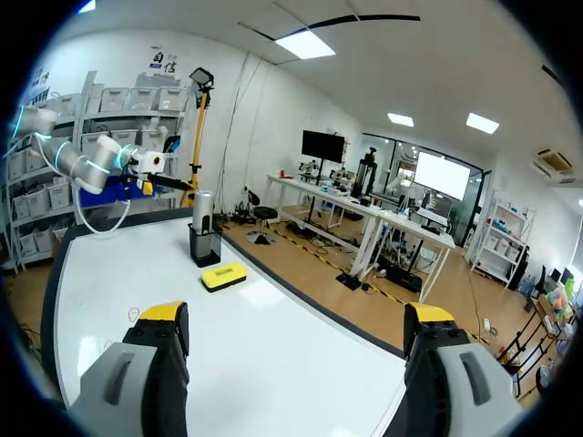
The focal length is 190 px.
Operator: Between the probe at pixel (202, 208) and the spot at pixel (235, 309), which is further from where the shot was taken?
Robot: The probe at pixel (202, 208), I'd say.
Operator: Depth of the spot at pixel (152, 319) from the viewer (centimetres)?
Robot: 6.1 cm, roughly.
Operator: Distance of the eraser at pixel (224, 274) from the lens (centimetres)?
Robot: That's 41.4 cm.
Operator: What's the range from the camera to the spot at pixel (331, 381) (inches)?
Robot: I'd estimate 9.0 in.
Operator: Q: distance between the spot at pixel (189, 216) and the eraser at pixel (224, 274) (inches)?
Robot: Straight line: 18.0 in.
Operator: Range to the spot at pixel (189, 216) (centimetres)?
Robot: Somewhere near 73.1 cm.
